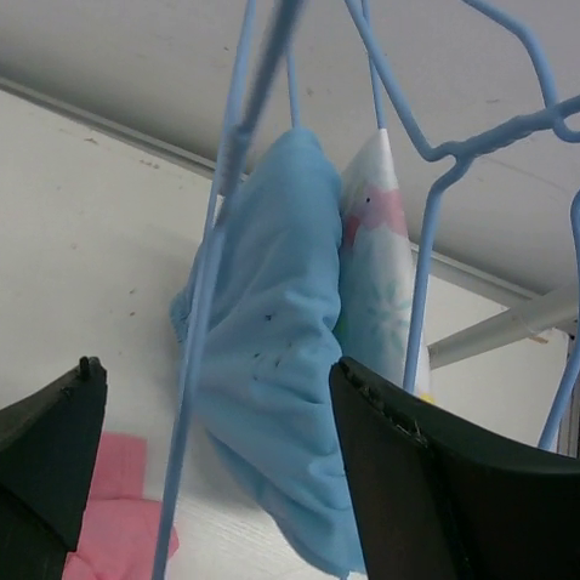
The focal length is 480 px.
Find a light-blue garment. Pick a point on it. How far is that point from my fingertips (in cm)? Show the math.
Where the fingertips would meet: at (216, 367), depth: about 14.9 cm
Light-blue garment: at (263, 410), depth: about 28.3 cm
Forward = object depth - fingertip depth = 28.3 - 14.9 = 13.4 cm
Right of the fingertips: about 2.6 cm
Down from the fingertips: about 4.7 cm
Straight-line distance = sqrt(forward^2 + right^2 + down^2) = sqrt(13.4^2 + 2.6^2 + 4.7^2) = 14.4 cm
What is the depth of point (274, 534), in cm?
49.3
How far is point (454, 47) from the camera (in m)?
0.429
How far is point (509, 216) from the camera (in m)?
0.583
